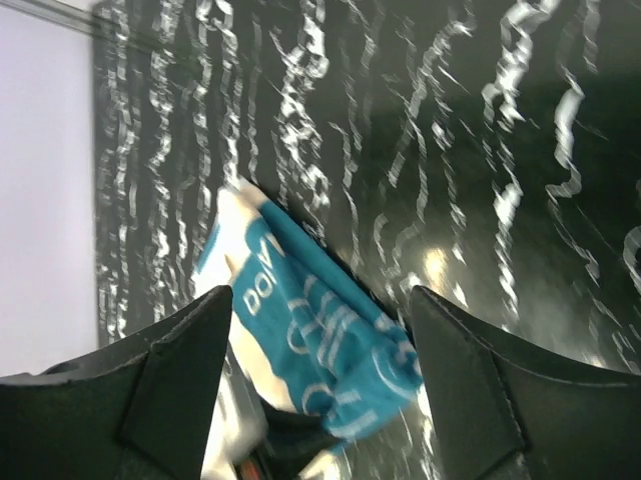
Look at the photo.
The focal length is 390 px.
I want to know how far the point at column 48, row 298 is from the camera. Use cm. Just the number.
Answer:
72.2
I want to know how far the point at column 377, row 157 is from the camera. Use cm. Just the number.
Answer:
36.5
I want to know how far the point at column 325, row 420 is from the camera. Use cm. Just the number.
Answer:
36.4
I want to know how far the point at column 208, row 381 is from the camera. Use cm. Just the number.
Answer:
11.9
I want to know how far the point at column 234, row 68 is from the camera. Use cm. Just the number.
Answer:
47.4
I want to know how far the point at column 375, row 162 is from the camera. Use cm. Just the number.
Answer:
36.6
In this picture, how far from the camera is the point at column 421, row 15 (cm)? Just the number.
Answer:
33.1
